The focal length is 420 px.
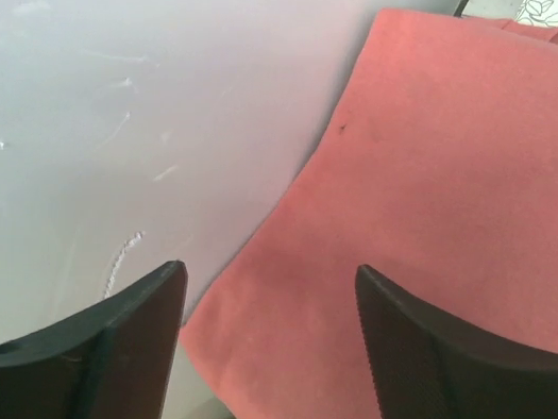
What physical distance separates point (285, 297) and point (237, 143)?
75 mm

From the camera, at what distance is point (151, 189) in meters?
0.16

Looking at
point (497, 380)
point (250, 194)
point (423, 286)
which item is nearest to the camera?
point (497, 380)

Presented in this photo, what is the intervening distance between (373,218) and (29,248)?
0.13 meters

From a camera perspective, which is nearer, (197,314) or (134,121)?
(134,121)

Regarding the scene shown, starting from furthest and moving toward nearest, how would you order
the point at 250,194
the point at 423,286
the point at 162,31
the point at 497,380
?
the point at 250,194 > the point at 423,286 > the point at 162,31 > the point at 497,380

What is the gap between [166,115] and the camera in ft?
0.50

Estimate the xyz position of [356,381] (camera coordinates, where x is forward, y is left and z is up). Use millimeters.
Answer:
(171, -32, -71)

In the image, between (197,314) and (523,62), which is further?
(197,314)

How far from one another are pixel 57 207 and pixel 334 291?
0.12 m

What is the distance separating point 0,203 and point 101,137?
0.120ft

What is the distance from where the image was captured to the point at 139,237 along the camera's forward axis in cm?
16.7

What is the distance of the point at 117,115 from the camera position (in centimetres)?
13.9

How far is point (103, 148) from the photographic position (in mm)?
140

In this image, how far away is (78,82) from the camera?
12.5 cm

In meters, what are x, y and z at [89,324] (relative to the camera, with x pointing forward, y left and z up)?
(0.087, 0.040, -0.024)

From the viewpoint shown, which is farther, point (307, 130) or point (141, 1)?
point (307, 130)

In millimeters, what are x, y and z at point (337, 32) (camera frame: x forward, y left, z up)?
(197, -27, 83)

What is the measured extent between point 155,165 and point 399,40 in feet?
0.40

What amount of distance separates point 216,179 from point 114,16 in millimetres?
77

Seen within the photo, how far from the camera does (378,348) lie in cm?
11.5

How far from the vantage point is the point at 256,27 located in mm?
164

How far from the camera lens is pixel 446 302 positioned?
6.08 inches
